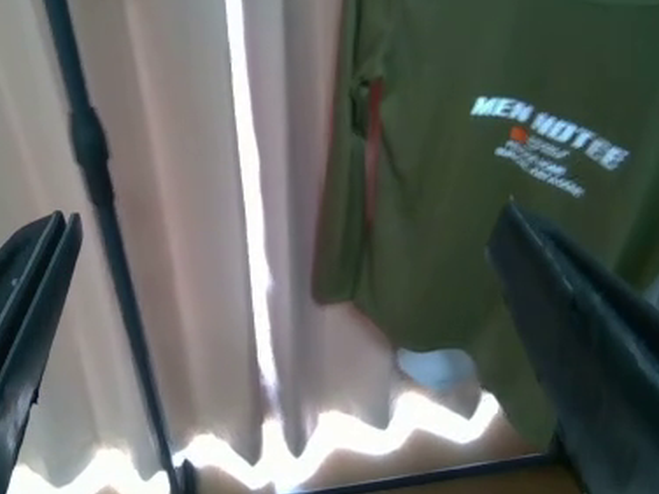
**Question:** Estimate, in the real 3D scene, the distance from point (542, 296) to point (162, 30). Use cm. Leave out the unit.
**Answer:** 62.1

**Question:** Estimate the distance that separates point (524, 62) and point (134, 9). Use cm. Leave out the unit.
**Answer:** 42.7

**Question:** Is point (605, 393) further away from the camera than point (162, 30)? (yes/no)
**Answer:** No

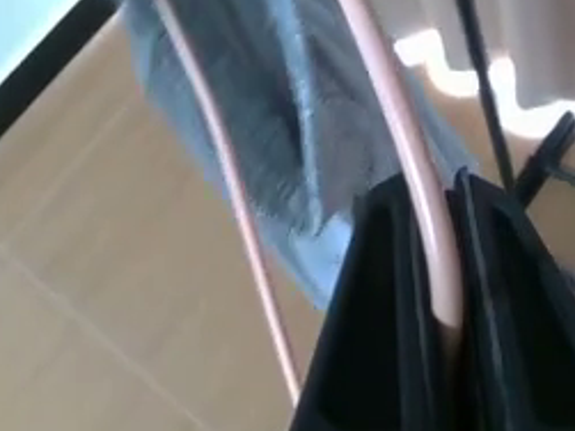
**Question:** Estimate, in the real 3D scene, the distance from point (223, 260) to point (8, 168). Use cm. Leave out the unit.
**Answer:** 64.8

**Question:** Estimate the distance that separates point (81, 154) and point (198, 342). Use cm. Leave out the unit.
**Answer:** 56.3

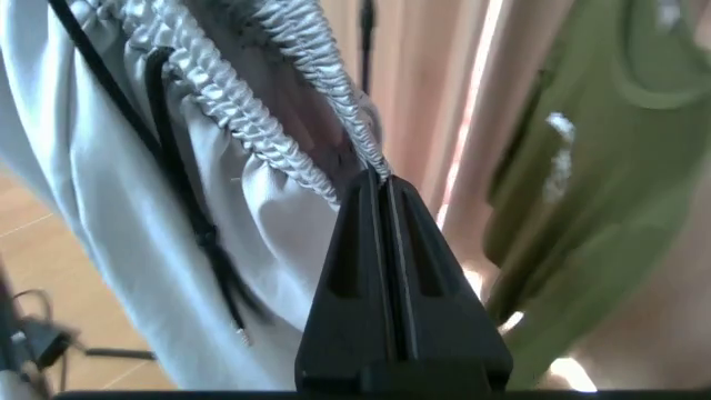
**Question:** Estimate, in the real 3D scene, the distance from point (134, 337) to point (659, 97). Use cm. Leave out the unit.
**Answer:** 130.8

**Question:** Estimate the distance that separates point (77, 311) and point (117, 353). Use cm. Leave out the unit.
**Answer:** 23.0

